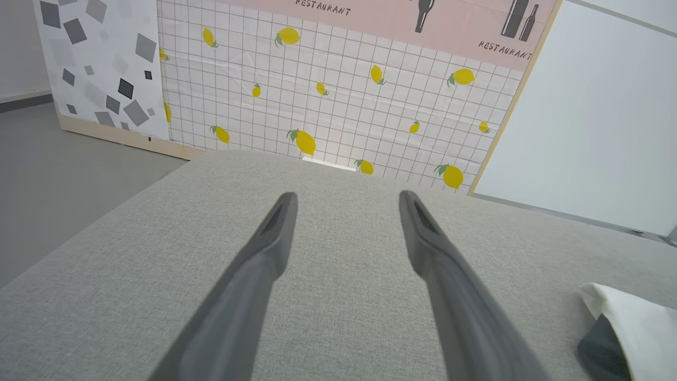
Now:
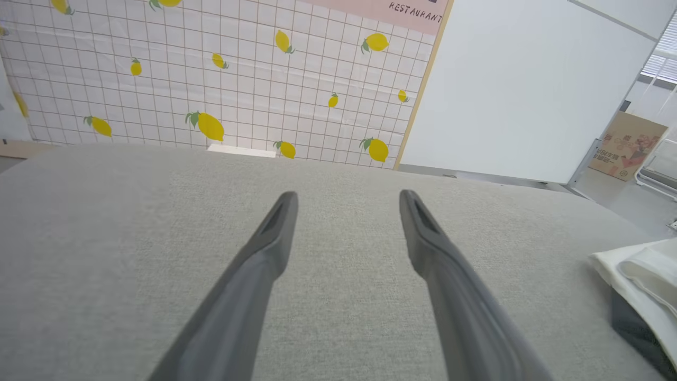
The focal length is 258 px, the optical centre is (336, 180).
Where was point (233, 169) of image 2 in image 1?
[345, 180]
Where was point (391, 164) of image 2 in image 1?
[464, 192]
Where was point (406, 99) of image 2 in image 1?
[487, 130]
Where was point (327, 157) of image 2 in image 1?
[401, 178]
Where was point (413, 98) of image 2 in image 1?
[494, 130]
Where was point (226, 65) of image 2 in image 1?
[326, 93]
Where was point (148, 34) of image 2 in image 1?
[270, 65]
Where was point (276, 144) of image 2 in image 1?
[357, 162]
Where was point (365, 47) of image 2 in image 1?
[451, 81]
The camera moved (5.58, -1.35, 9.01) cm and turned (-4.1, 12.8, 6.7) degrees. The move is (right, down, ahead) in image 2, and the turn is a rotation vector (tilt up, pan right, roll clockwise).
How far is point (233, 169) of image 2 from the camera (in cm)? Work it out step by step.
In image 1: (345, 180)
Lens distortion: small
With the camera's turn undone = (345, 180) rotated by (4.1, -12.8, -6.7) degrees = (286, 164)
Parallax in x = 286 − 233 = 53 px
Pixels from centre = 286 − 336 = -50 px
Depth = (focal length × move right − pixels from centre × move ahead) ÷ parallax = (258 × 5.58 − (-50) × 9.01) ÷ 53 = (1439.64 − (-450.5)) ÷ 53 = 1890.14 ÷ 53 = 35.7 cm
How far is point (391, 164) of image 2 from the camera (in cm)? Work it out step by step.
In image 1: (464, 192)
Lens distortion: small
With the camera's turn undone = (464, 192) rotated by (4.1, -12.8, -6.7) degrees = (398, 163)
Parallax in x = 398 − 391 = 7 px, too small to triangulate
Depth ≈ 101.2 cm
